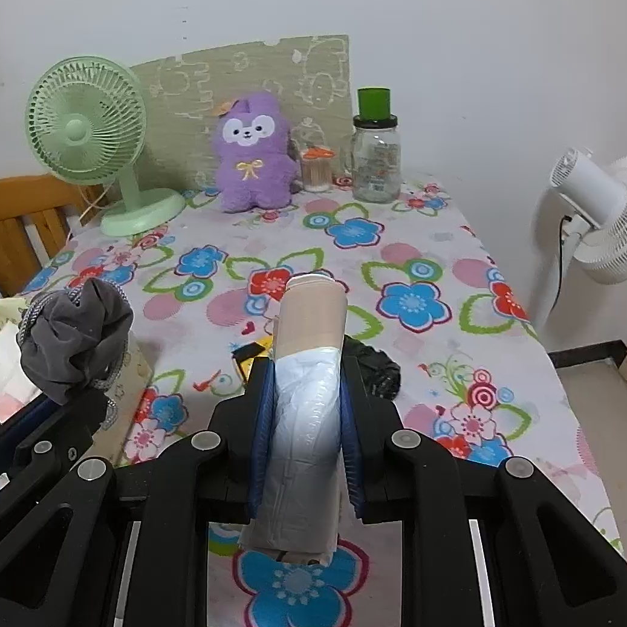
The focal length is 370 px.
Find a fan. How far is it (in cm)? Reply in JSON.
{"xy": [86, 107], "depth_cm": 44.1}
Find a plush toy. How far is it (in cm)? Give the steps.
Pixel: (257, 170)
Edges: (217, 154), (287, 148)
Size in the image = √((287 - 217)² + (154 - 148)²) = 70 px
Actual size ≈ 12.0 cm
Distance from the camera = focal length × actual size / size in the image = 370 × 12.0 / 70 = 63.4 cm
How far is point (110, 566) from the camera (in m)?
0.048
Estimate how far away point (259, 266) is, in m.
0.478
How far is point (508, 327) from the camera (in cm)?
34.0
